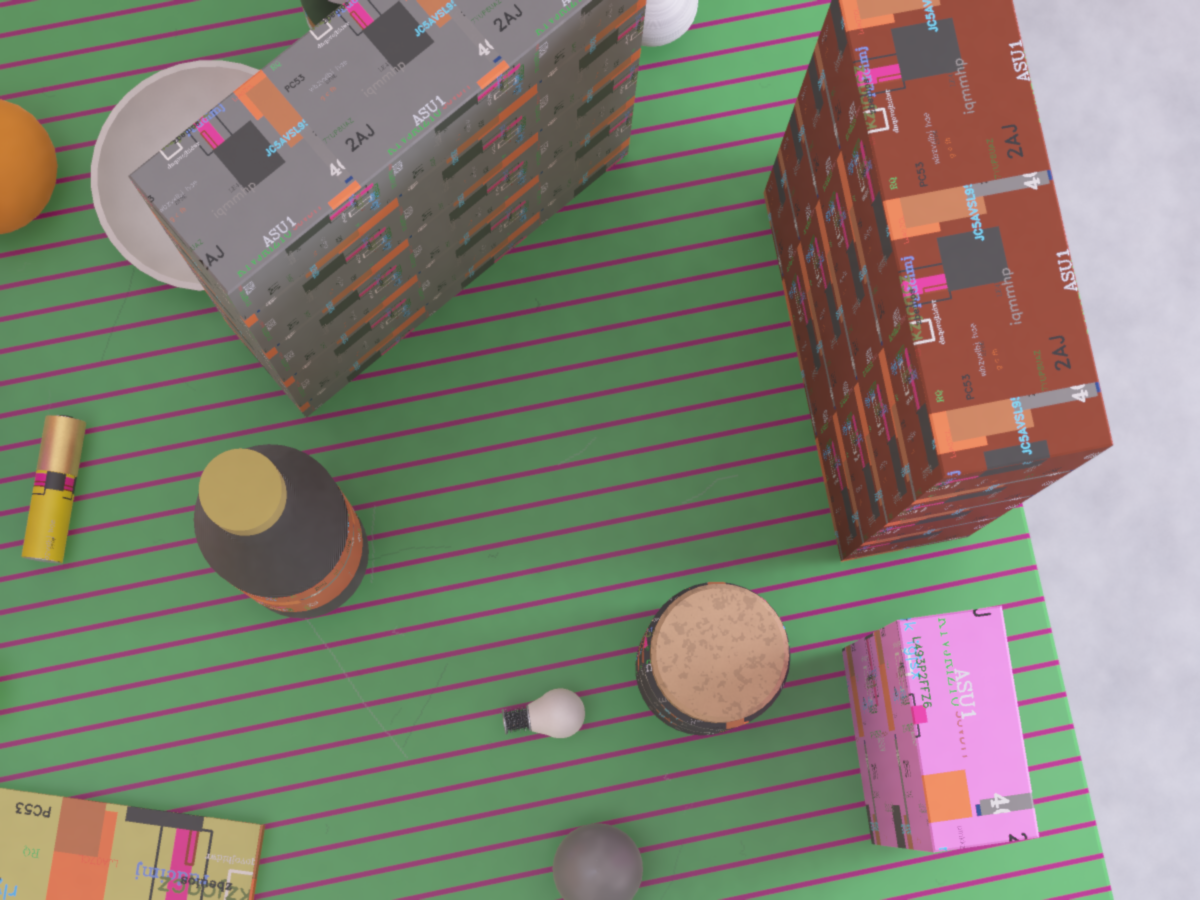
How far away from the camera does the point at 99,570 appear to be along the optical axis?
112.6 cm

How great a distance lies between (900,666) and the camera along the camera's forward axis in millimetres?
955

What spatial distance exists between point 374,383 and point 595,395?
0.334 feet

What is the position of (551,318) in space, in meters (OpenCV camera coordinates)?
(-0.022, -0.061, 1.146)

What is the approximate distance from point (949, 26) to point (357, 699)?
433 millimetres

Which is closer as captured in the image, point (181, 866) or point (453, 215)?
point (453, 215)

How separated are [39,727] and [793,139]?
42.6 cm

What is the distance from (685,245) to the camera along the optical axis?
1152 mm

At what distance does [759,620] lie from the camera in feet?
3.29

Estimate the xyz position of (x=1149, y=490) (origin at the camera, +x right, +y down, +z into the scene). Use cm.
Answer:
(42.3, 3.1, 191.2)

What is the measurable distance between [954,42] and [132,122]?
437 millimetres

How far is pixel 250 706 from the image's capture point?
111.9 cm

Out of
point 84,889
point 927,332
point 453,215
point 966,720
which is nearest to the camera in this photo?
point 927,332

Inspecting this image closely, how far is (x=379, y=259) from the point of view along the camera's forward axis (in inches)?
38.48

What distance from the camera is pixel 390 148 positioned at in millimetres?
868

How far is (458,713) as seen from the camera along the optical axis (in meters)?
1.12

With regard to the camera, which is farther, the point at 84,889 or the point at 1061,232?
the point at 84,889
